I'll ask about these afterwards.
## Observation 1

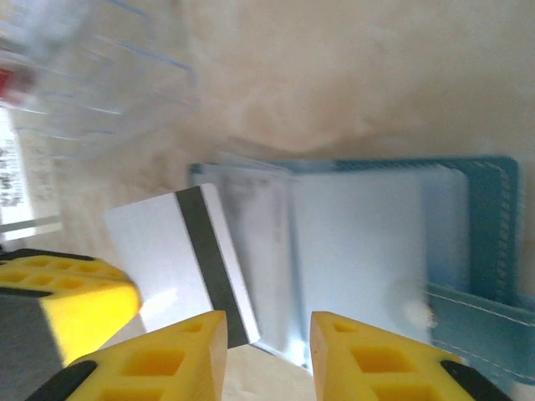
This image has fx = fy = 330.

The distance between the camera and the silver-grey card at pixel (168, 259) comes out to 15.7 cm.
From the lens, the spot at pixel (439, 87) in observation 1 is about 10.6 cm away.
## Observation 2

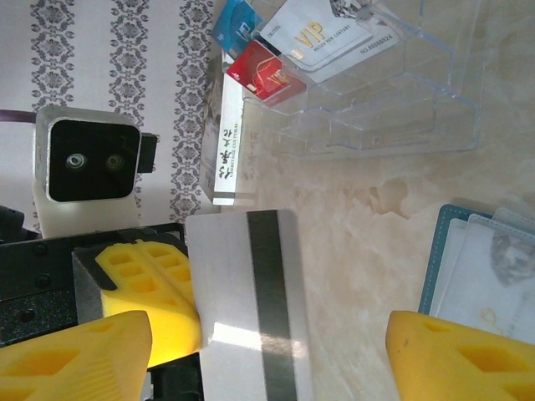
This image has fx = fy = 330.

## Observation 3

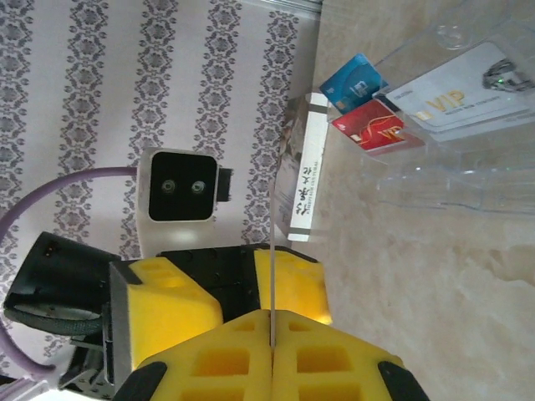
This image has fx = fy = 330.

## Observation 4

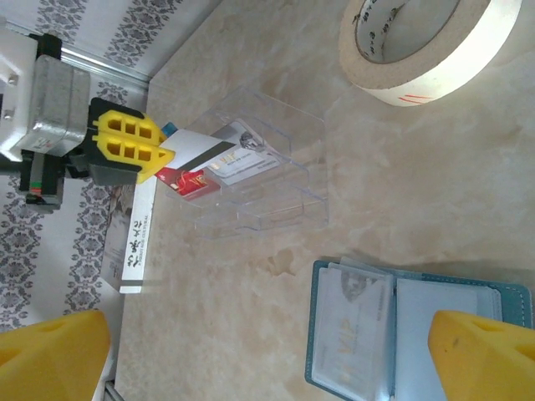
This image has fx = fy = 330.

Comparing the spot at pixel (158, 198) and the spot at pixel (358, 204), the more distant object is the spot at pixel (158, 198).
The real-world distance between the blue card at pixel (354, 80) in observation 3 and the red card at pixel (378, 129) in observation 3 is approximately 4.7 cm.
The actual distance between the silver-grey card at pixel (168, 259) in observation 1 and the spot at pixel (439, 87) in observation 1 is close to 13.2 cm.
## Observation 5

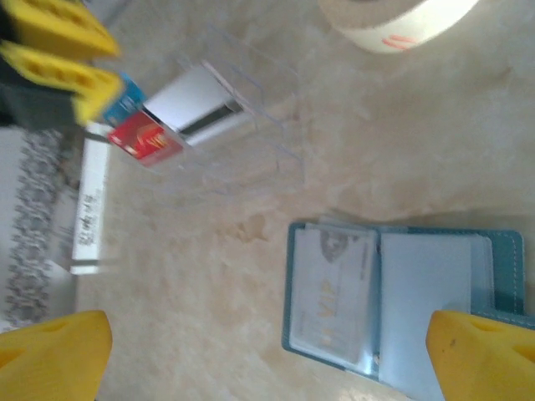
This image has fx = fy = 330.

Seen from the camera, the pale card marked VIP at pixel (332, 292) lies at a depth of 23.6 cm.
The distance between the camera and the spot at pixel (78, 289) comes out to 65.6 cm.
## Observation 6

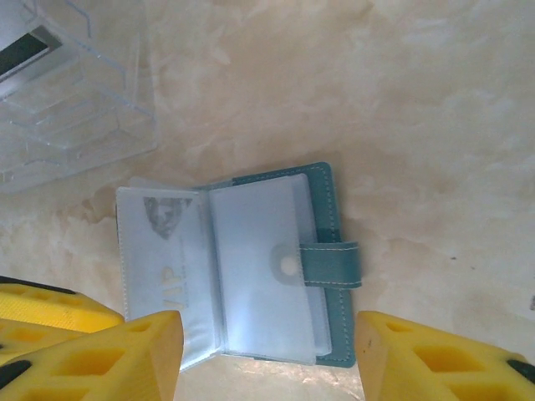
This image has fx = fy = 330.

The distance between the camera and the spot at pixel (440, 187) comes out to 14.9 cm.
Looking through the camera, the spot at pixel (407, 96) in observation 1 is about 11.3 cm away.
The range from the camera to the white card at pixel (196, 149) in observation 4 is 27.4 cm.
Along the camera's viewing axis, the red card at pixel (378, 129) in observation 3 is 28.0 cm out.
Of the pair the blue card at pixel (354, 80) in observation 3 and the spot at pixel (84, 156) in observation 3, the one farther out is the spot at pixel (84, 156) in observation 3.
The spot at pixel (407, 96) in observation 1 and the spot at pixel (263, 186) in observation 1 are 6.9 cm apart.
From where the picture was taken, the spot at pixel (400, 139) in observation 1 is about 11.7 cm away.
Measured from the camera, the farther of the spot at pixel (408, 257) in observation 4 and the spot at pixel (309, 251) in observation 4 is the spot at pixel (309, 251) in observation 4.
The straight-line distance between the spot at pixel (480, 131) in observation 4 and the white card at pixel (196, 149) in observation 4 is 20.6 cm.
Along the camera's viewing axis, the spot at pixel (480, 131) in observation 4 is 20.8 cm out.
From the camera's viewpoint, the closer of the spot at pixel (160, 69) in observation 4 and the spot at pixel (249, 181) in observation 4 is the spot at pixel (249, 181) in observation 4.
